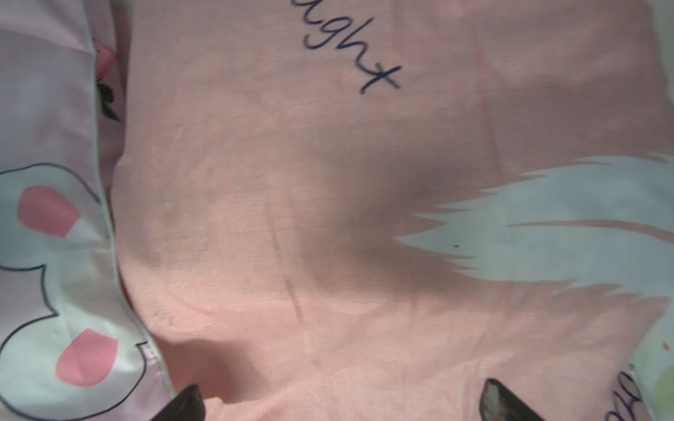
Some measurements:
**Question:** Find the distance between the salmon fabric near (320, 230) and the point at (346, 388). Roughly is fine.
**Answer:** Around 0.12 meters

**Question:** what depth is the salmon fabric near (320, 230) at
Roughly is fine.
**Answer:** Around 0.15 meters

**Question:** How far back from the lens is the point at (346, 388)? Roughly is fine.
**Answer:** Around 0.20 meters

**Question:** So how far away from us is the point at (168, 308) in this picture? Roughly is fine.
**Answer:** Around 0.18 meters

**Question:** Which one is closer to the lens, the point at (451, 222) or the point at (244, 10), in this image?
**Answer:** The point at (451, 222)

